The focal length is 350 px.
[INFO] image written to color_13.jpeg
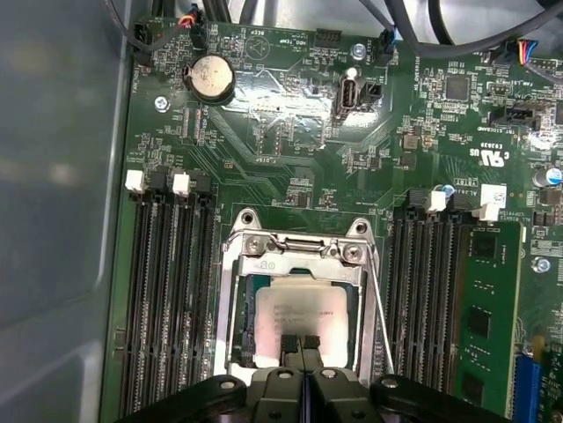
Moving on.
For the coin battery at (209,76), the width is 2.2 centimeters.
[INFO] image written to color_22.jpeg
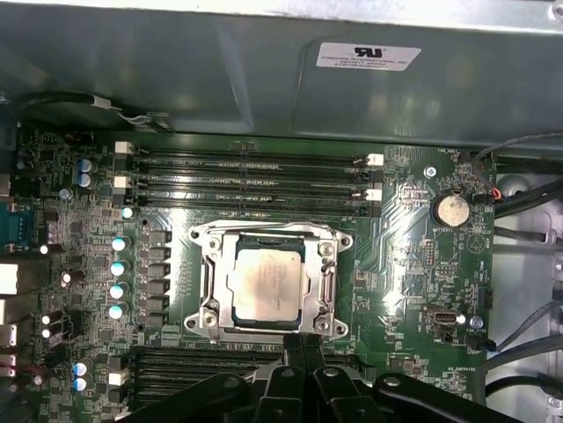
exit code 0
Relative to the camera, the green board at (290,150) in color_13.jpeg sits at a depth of 17.2 centimeters.
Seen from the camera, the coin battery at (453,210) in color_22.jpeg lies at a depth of 21.6 centimeters.
